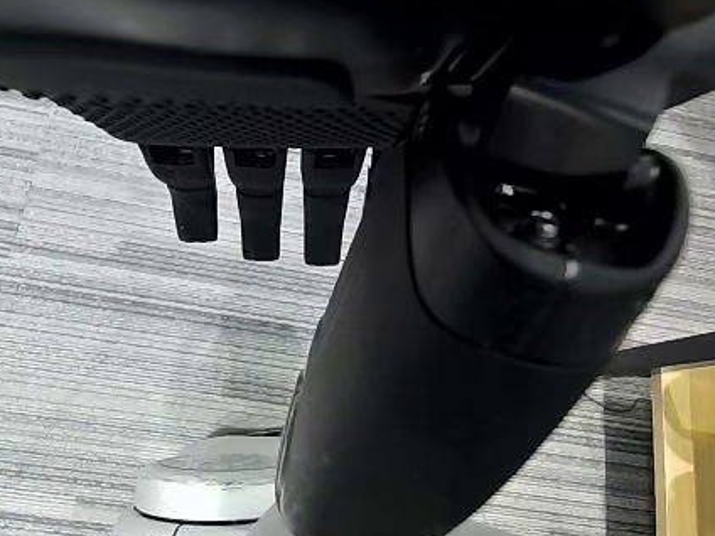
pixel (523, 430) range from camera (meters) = 0.065
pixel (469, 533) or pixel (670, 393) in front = pixel (469, 533)
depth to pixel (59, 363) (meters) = 0.474
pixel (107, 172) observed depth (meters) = 0.514
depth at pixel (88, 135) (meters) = 0.516
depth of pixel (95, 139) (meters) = 0.517
